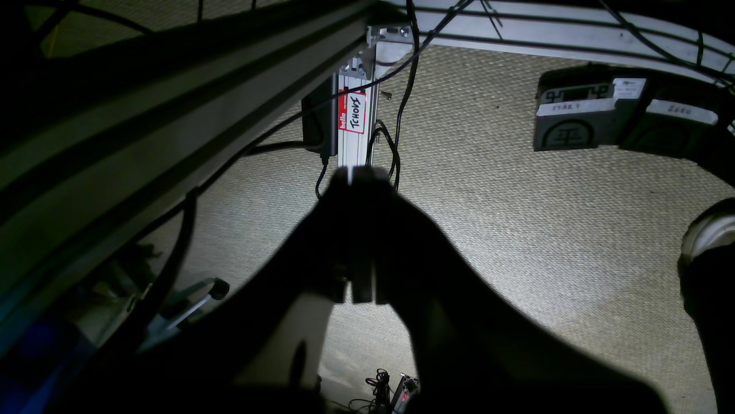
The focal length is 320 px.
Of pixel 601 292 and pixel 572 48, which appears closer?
pixel 572 48

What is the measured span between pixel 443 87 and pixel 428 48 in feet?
0.23

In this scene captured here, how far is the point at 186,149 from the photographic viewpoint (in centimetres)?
17.6

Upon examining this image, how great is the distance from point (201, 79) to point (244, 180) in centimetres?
75.6

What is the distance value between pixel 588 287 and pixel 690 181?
0.993 ft

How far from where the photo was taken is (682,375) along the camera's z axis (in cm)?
82.7

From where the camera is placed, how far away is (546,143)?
53.6 centimetres

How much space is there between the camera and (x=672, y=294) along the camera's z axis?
27.10 inches

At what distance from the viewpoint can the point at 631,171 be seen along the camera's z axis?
560 millimetres

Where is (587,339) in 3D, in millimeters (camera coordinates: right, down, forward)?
(587, 354, 838)

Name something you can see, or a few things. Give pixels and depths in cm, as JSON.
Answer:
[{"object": "grey box", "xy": [580, 118], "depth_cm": 49.9}, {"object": "red name sticker", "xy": [351, 112], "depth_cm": 59.7}]

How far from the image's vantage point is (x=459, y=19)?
0.44m

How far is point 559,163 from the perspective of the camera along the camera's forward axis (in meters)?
0.58

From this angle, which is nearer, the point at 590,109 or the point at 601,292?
the point at 590,109

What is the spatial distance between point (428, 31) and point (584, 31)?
0.20 metres

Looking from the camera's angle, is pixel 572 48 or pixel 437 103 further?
pixel 437 103

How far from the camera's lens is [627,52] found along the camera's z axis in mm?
413

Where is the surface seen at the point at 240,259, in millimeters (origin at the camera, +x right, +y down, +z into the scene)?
(-456, 184, 1123)
